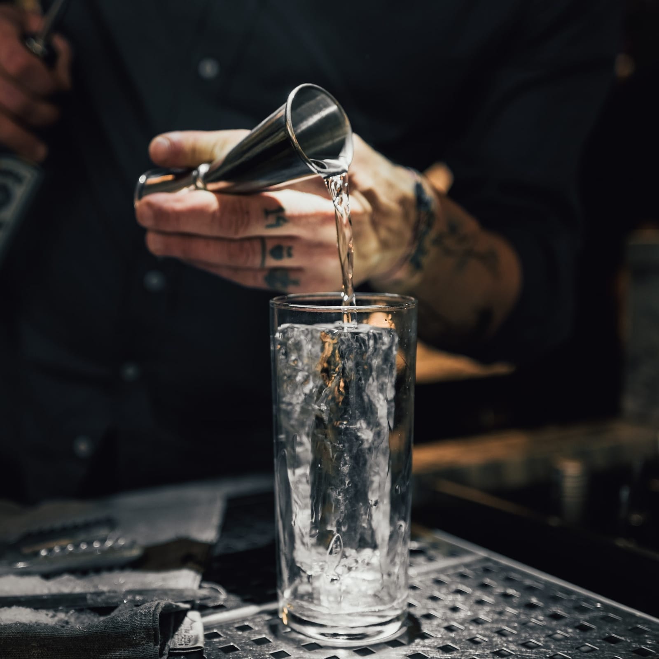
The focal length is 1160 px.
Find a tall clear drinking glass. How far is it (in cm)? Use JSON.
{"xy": [344, 462], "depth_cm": 50.1}
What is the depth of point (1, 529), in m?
0.603
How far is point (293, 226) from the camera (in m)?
0.580
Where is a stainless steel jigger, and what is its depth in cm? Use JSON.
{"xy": [271, 150], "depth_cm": 51.4}
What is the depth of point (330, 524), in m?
0.503
